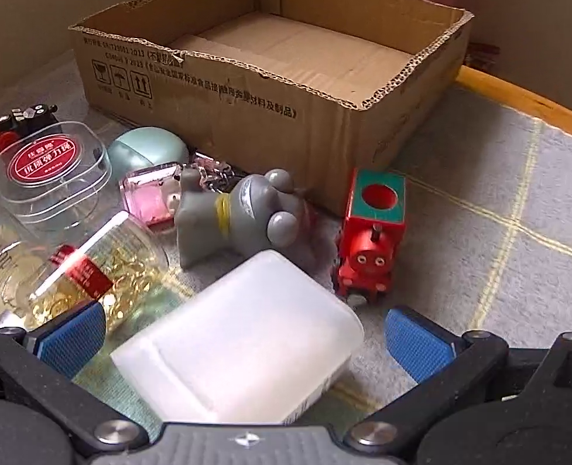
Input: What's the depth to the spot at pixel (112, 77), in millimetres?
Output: I'd say 297 mm.
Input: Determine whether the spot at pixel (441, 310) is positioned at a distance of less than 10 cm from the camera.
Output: No
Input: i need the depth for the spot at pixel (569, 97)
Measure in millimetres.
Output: I'd say 1123 mm.
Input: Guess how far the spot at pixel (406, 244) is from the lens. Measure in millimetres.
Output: Approximately 249 mm.
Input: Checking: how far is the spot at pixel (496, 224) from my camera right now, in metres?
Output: 0.263 m.
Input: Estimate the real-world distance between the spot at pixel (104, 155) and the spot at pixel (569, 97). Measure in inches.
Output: That's roughly 54.7 in.
